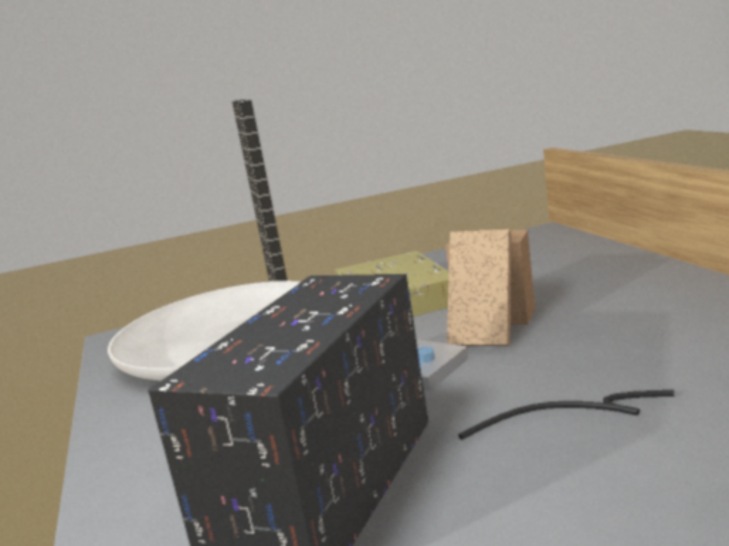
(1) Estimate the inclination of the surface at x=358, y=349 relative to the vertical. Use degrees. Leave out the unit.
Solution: 0
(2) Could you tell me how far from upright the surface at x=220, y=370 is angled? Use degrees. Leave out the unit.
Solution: 90
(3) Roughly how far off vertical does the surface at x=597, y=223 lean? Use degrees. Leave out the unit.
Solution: 0
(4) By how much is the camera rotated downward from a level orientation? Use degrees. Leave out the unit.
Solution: 17
